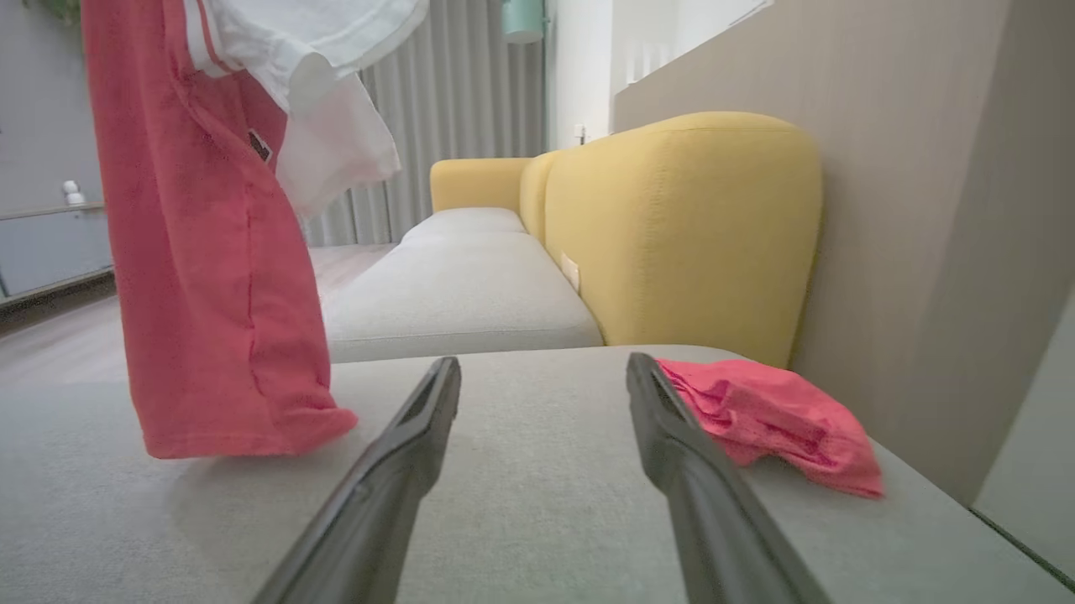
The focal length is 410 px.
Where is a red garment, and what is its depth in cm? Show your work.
Location: (214, 271)
Opposite edges: (111, 246), (288, 205)
Size in pixels = √((288 - 111)² + (246 - 205)²) = 182 px
True size ≈ 10.5 cm
Distance = focal length · true size / size in pixels = 410 · 10.5 / 182 = 23.7 cm
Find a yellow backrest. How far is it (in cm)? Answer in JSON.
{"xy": [684, 198], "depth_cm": 60.0}
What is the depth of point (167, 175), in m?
0.228
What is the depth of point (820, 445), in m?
0.292
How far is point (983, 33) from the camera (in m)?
0.415
